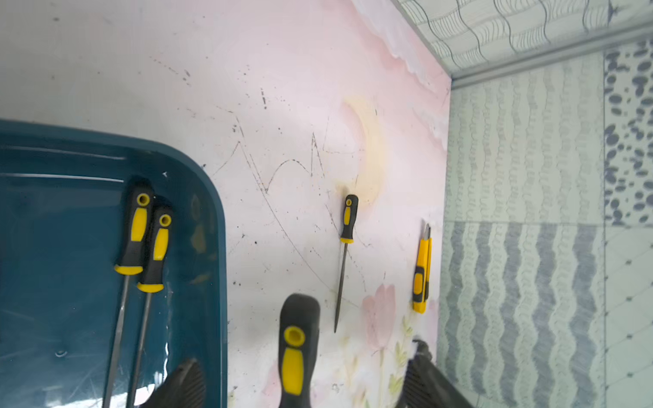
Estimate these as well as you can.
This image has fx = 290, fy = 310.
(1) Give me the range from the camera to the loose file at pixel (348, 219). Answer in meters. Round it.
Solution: around 0.39m
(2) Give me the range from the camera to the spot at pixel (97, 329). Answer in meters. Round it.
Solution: around 0.19m
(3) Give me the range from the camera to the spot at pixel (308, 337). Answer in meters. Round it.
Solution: around 0.11m
